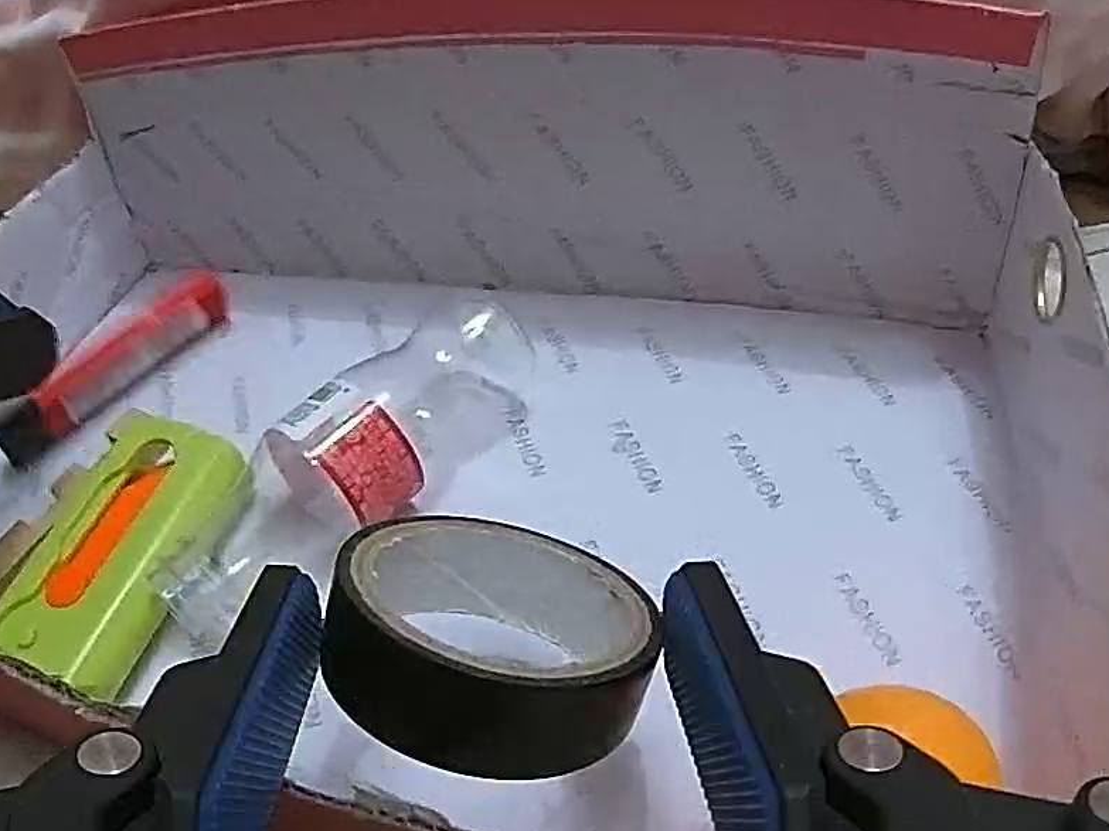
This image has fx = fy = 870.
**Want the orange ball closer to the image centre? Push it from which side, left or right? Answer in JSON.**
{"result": "right"}

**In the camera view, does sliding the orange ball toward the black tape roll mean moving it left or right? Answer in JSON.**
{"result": "left"}

